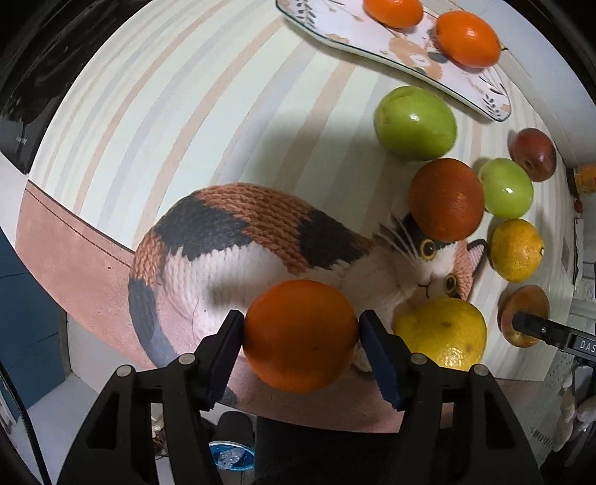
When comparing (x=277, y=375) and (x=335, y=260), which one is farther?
(x=335, y=260)

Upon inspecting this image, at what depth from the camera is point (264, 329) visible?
101 millimetres

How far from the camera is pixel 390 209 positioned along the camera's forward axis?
0.15 m

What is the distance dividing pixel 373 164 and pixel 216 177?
0.11 meters

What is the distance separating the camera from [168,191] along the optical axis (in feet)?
0.43

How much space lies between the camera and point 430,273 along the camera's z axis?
0.514ft

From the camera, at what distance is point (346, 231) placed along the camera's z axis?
147 mm

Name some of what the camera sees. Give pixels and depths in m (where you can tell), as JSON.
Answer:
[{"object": "orange", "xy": [301, 335], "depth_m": 0.098}, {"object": "floral plate", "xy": [376, 41]}, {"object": "red apple", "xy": [534, 153]}]

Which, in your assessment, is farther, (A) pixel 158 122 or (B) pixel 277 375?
(A) pixel 158 122

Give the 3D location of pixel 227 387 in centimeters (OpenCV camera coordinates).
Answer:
(-5.3, 9.9, 14.3)

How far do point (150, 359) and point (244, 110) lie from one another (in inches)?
7.72

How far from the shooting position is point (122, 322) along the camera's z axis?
0.13 metres

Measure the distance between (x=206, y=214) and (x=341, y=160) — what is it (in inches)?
3.78

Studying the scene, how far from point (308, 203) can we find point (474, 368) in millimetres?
128

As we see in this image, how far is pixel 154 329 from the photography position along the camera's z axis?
0.13 metres

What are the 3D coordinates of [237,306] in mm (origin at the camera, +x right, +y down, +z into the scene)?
(-40, 34, 141)

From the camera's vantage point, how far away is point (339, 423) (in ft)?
0.51
